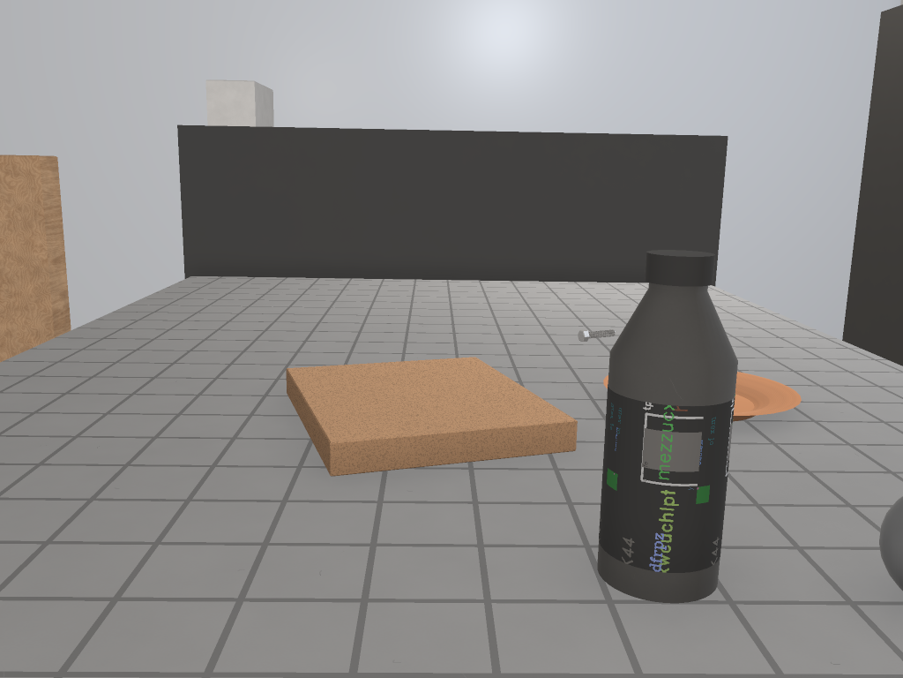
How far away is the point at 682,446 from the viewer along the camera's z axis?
35.8 cm

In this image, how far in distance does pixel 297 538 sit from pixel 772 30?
4613mm

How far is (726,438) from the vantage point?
0.367 metres

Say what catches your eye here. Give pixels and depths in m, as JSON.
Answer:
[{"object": "bottle", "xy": [667, 437], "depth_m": 0.358}, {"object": "box", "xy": [422, 415], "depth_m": 0.572}]

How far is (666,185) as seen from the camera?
1.407 m

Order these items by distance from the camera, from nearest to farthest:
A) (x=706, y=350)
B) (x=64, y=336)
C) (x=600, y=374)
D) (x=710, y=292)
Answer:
1. (x=706, y=350)
2. (x=600, y=374)
3. (x=64, y=336)
4. (x=710, y=292)

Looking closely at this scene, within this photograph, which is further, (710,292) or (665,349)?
(710,292)

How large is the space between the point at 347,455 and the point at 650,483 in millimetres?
217

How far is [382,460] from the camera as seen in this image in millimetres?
526

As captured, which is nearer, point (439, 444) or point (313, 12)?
point (439, 444)

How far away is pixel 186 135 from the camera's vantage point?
1373 mm

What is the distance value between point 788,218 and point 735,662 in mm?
4674

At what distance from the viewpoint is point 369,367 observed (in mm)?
705

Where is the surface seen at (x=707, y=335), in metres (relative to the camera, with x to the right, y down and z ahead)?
(0.112, -0.001, 0.357)

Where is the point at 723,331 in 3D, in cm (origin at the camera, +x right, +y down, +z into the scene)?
(12.2, -0.3, 36.6)

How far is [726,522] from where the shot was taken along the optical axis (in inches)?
18.16

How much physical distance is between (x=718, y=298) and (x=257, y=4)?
3029 mm

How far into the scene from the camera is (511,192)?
1404 millimetres
